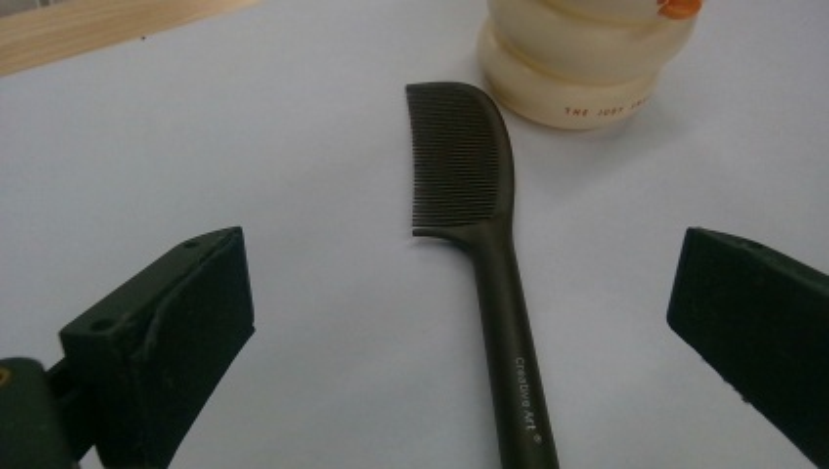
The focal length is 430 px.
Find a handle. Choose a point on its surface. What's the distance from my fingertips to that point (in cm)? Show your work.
Where the fingertips would meet: at (452, 242), depth ≈ 11.2 cm
Handle: at (523, 421), depth ≈ 14.6 cm
Ahead = object depth − fingertip depth = 14.6 − 11.2 = 3.4 cm
Right of the fingertips ≈ 2.8 cm
Down from the fingertips ≈ 6.3 cm
Total distance = √(ahead² + right² + down²) = √(3.4² + 2.8² + 6.3²) = 7.7 cm
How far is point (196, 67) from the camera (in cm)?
25.4
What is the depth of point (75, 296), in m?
0.181
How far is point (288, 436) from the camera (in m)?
0.158
